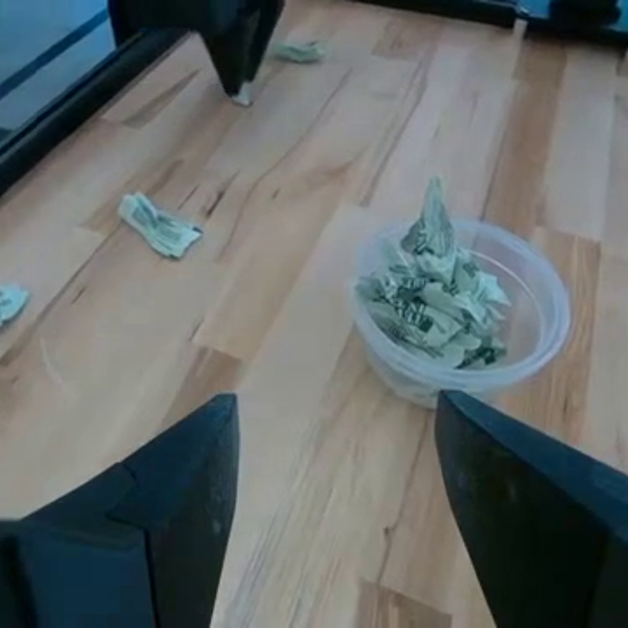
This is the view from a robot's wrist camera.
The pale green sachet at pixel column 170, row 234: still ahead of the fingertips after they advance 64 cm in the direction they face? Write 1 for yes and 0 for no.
0
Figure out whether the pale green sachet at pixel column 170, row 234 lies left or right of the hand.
Left
